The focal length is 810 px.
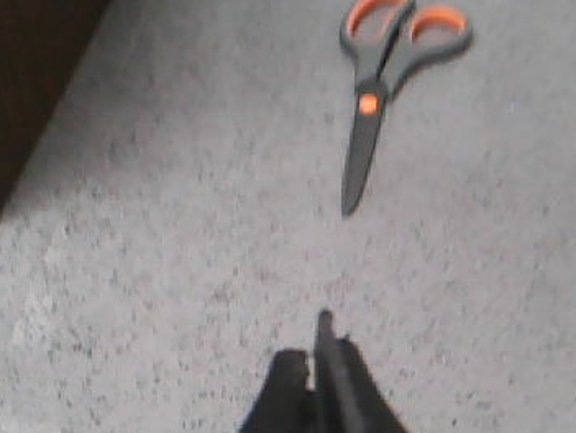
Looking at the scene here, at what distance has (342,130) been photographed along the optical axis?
43.7 centimetres

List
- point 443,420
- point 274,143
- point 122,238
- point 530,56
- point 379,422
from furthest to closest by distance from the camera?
point 530,56 > point 274,143 > point 122,238 > point 443,420 > point 379,422

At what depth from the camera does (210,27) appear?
1.622ft

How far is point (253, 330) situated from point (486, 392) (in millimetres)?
101

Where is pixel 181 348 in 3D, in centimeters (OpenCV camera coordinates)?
(-4.5, 5.5, 34.4)

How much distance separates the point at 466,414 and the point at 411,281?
6.8cm

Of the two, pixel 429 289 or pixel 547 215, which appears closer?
pixel 429 289

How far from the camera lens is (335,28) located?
0.50m

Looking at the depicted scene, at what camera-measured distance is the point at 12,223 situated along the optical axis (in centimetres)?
38.4

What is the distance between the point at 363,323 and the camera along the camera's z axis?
35.5cm

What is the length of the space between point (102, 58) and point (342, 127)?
0.482 ft

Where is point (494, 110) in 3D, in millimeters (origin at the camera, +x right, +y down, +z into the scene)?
(117, -60, 453)

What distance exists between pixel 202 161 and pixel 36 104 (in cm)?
8.8

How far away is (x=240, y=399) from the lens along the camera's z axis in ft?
1.08

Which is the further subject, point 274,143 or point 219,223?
point 274,143

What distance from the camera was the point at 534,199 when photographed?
1.338 ft

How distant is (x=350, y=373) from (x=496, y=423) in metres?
0.24

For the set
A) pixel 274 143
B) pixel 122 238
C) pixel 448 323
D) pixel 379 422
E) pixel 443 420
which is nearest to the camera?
pixel 379 422

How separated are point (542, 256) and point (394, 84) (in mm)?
132

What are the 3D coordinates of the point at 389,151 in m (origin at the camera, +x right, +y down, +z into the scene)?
(0.054, -0.035, 0.428)

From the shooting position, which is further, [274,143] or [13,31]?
[274,143]

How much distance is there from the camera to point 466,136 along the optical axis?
0.44 m

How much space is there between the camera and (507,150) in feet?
1.42
